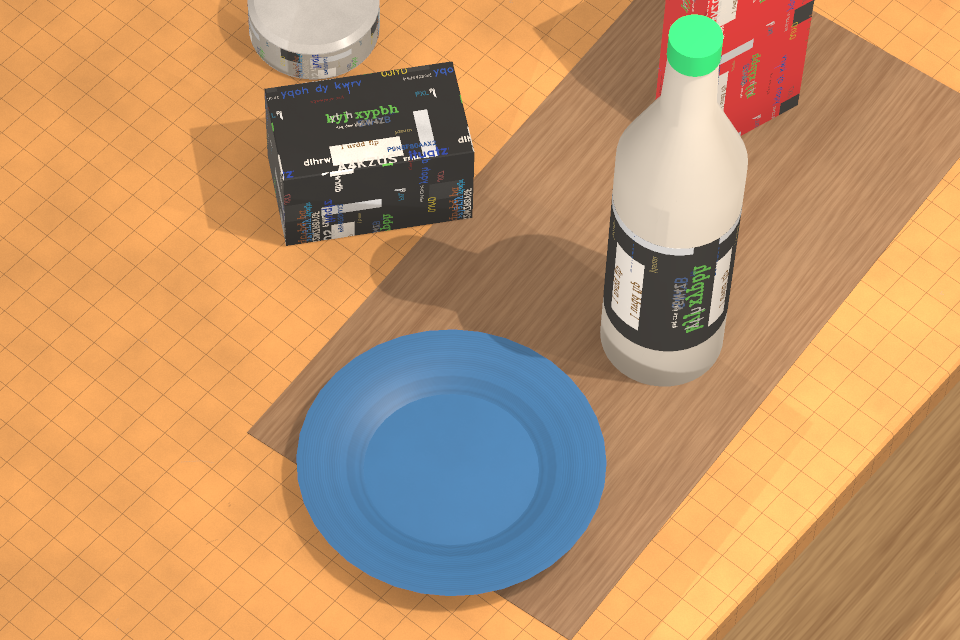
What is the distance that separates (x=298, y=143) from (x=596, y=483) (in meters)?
0.280

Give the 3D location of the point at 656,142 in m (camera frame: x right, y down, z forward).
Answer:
(0.099, -0.100, 2.031)

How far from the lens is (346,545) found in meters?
2.124

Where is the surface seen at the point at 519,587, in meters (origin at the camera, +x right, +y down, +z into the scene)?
(0.023, 0.158, 2.126)

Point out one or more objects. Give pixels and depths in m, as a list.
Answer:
- bottle (674, 220): 2.056 m
- box (369, 153): 2.207 m

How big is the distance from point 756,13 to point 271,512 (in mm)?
424

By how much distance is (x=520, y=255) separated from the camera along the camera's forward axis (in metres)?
2.255

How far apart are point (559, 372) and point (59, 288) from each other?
0.316 m

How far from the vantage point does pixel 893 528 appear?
289.4 cm

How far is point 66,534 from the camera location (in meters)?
2.141

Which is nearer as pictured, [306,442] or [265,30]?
[306,442]

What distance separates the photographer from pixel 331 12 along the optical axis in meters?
2.314

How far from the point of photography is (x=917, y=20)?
7.756 ft

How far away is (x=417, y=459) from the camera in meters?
2.168

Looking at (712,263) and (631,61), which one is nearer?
(712,263)

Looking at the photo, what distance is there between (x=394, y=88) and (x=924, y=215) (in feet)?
1.134

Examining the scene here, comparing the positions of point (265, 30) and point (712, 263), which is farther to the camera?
point (265, 30)

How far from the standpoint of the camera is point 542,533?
2.134 m
